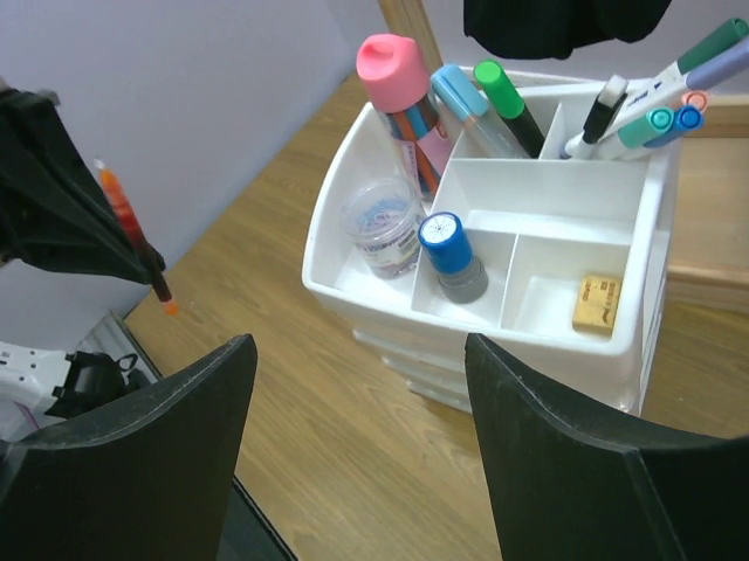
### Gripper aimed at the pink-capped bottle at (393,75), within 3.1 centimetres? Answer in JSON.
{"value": true}

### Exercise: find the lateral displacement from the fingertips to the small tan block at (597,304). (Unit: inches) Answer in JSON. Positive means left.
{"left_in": -5.3}

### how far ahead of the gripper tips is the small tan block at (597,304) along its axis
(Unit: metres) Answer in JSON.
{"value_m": 0.079}

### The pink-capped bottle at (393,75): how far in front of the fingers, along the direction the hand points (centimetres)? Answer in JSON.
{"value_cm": 20.1}

